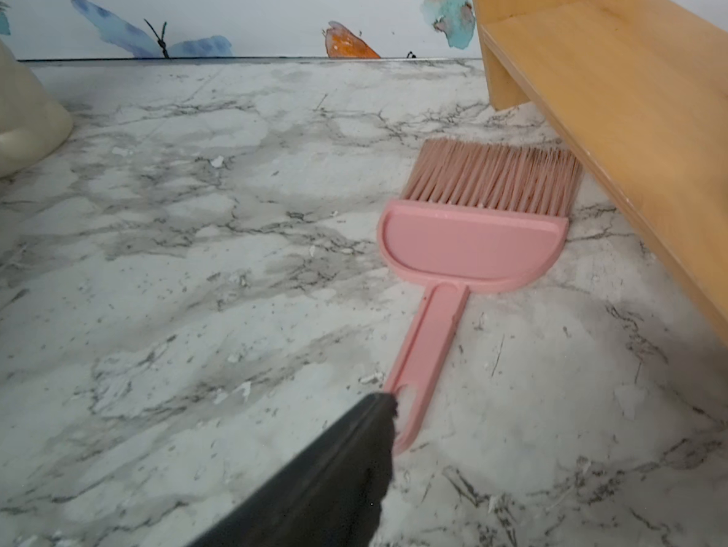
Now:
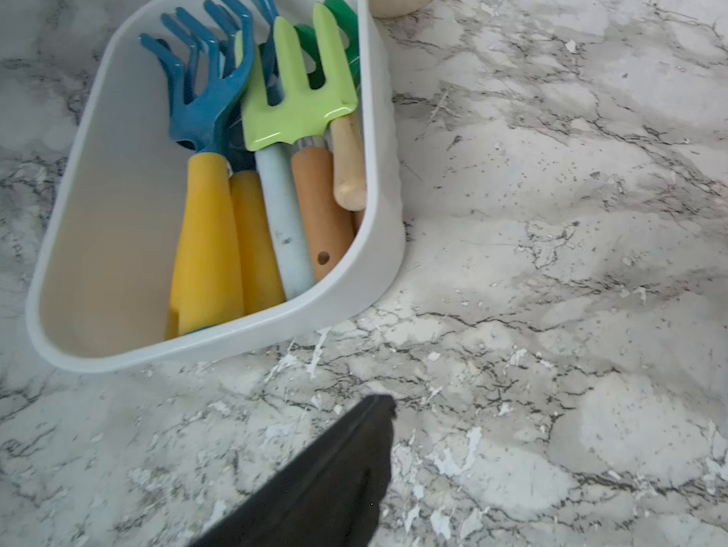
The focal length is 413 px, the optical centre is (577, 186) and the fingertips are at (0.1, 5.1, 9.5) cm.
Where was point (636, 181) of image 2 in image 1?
[265, 268]
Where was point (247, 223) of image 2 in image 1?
out of view
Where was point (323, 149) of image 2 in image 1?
out of view
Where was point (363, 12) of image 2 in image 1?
out of view
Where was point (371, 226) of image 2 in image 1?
out of view
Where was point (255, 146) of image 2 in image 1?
out of view
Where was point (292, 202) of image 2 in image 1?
out of view
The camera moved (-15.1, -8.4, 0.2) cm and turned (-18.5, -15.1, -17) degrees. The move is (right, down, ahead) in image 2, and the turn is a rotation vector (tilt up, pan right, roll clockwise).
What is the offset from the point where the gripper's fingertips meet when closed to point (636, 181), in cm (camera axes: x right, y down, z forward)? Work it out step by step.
Match in image 1: (265, 268)
Lens distortion: small
Corrected for the turn = (265, 268) rotated by (18.5, 15.1, 17) degrees = (415, 64)
Disparity in x = 415 - 636 = -221 px
Pixels from centre = 415 - 577 = -162 px
Depth = (focal length * move right - pixels from centre * move ahead) / disparity = (413 * (-15.1) - (-162) * 0.2) / (-221) = (-6236.3 - (-32.4)) / (-221) = -6203.9 / (-221) = 28.1 cm
Right of the camera = (x - centre x) * depth / focal length = (636 - 577) * 28.1 / 413 = 4.0 cm
Down from the camera = (y - centre y) * depth / focal length = (181 - 186) * 28.1 / 413 = -0.3 cm
Offset = (right, down, depth) - fingertips = (4.0, -0.3, 28.1) - (0.1, 5.1, 9.5) = (3.9, -5.4, 18.6) cm
Between the fingers? no
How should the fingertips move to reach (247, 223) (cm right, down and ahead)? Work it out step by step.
Match in image 1: out of view, so can't triangulate
Depth by eye: about 23.5 cm
Right of the camera: about -18.9 cm
Down from the camera: about 2.0 cm
Offset = (right, down, depth) - fingertips = (-18.9, 2.0, 23.5) - (0.1, 5.1, 9.5) = (-19.0, -3.1, 14.0) cm
Between the fingers? no
